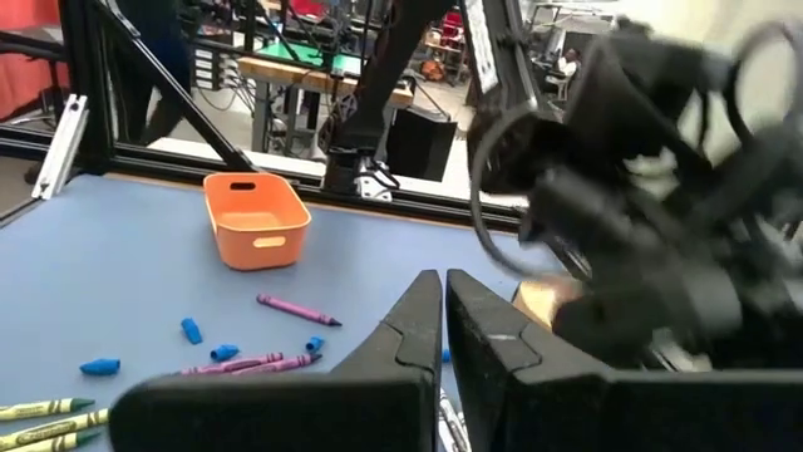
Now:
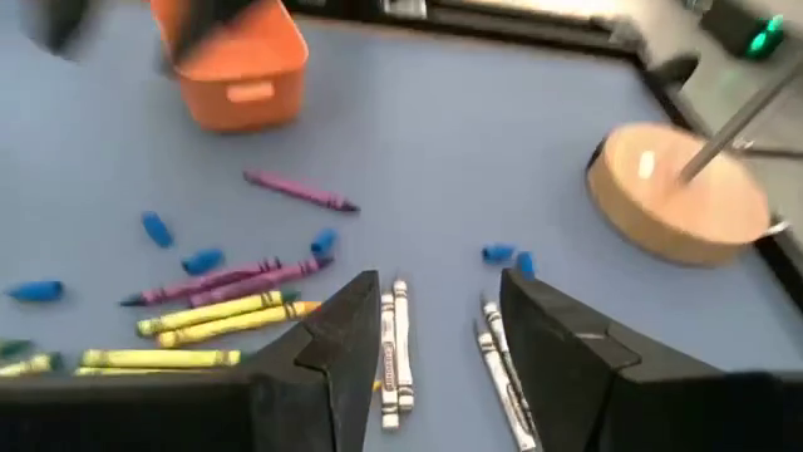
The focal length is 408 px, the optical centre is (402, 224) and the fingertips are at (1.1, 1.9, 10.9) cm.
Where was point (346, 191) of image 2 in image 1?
[332, 312]
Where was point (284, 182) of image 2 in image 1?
[286, 304]
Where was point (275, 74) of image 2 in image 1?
[288, 230]
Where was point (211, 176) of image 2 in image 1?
[232, 298]
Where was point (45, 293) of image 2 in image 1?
[111, 367]
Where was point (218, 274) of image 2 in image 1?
[236, 361]
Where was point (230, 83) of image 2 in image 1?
[256, 234]
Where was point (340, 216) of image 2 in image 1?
[327, 328]
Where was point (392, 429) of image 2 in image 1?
out of view
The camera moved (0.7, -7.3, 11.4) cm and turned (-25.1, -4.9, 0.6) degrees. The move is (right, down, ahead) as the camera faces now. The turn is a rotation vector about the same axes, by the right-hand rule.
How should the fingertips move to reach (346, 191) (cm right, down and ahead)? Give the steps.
Match in image 1: (332, 312)
Lens distortion: small
Corrected for the turn = (332, 312) rotated by (25.1, 4.9, -0.6) degrees = (368, 131)
Disparity in y = 131 - 191 = -60 px
Pixels from centre = 131 - 224 = -93 px
Depth = (focal length * move down - pixels from centre * move ahead) / disparity = (408 * (-7.3) - (-93) * 11.4) / (-60) = (-2978.4 - (-1060.2)) / (-60) = -1918.2 / (-60) = 32.0 cm
Right of the camera = (x - centre x) * depth / focal length = (346 - 402) * 32.0 / 408 = -4.4 cm
Down from the camera = (y - centre y) * depth / focal length = (191 - 224) * 32.0 / 408 = -2.6 cm
From the fingertips = (right, down, depth) - fingertips = (-4.4, -2.6, 32.0) - (1.1, 1.9, 10.9) = (-5.5, -4.5, 21.1) cm
Would the fingertips close on that exact spot? no
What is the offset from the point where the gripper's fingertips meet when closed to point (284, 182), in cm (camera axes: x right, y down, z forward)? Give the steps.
Match in image 1: (286, 304)
Lens distortion: small
Corrected for the turn = (286, 304) rotated by (25.1, 4.9, -0.6) degrees = (322, 123)
Disparity in y = 123 - 182 = -59 px
Pixels from centre = 123 - 224 = -101 px
Depth = (focal length * move down - pixels from centre * move ahead) / disparity = (408 * (-7.3) - (-101) * 11.4) / (-59) = (-2978.4 - (-1151.4)) / (-59) = -1827 / (-59) = 31.0 cm
Right of the camera = (x - centre x) * depth / focal length = (284 - 402) * 31.0 / 408 = -9.0 cm
Down from the camera = (y - centre y) * depth / focal length = (182 - 224) * 31.0 / 408 = -3.2 cm
From the fingertips = (right, down, depth) - fingertips = (-9.0, -3.2, 31.0) - (1.1, 1.9, 10.9) = (-10.1, -5.1, 20.1) cm
Would the fingertips close on that exact spot? no
